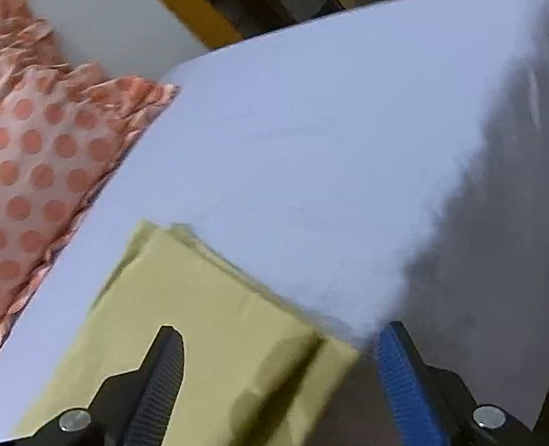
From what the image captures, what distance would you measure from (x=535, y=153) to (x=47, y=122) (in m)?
0.480

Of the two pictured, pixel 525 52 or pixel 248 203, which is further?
pixel 248 203

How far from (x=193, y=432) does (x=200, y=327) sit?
0.051 metres

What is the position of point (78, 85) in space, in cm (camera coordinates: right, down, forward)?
(-24.9, -17.3, 49.9)

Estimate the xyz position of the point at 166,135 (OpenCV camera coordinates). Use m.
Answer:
(-0.108, -0.087, 0.427)

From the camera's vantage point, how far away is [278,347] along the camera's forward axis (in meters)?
0.151

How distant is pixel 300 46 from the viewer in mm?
337

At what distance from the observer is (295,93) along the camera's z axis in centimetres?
28.7

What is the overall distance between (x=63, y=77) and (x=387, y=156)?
478 mm

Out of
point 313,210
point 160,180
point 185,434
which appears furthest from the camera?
point 160,180

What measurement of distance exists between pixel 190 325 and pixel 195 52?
616 mm

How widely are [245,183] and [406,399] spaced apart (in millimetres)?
181

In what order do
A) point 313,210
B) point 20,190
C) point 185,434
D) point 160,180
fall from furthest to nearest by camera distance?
point 20,190, point 160,180, point 313,210, point 185,434

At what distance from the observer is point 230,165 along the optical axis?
0.921ft

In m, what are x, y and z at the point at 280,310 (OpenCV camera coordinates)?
(0.002, 0.033, 0.165)

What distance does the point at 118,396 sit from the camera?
0.280ft

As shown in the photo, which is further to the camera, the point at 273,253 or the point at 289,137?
the point at 289,137

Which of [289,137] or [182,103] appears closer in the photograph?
[289,137]

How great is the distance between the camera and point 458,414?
0.077 metres

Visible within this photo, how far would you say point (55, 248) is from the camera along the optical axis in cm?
46.2

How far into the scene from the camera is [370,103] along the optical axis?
0.218 metres

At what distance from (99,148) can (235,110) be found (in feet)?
0.744

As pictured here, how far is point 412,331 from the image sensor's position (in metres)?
0.140
